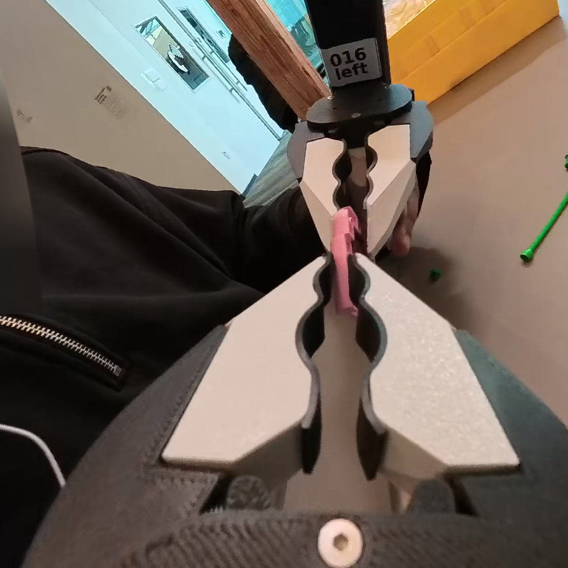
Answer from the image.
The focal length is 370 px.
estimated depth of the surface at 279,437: 68 millimeters
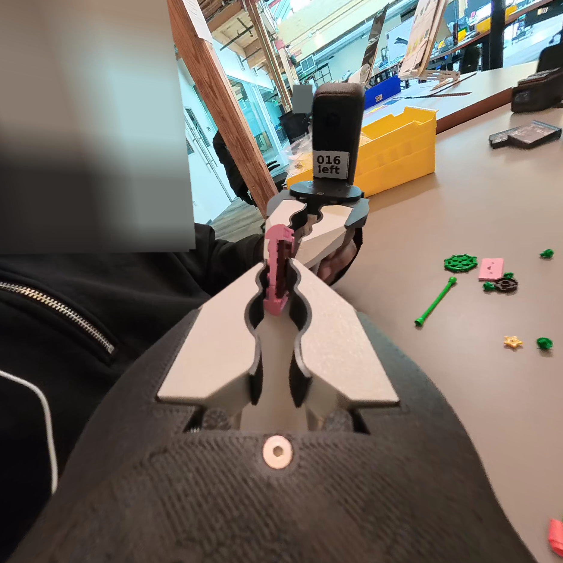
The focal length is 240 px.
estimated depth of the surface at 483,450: 144 millimeters
